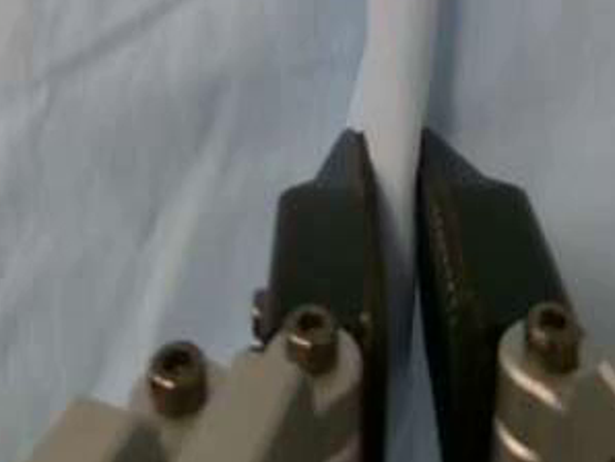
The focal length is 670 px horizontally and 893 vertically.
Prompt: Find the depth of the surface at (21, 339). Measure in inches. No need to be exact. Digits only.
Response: 7

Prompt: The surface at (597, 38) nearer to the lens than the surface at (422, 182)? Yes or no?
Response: no

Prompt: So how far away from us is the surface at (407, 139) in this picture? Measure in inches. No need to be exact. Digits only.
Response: 6

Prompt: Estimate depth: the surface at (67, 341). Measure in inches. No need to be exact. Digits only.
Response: 7

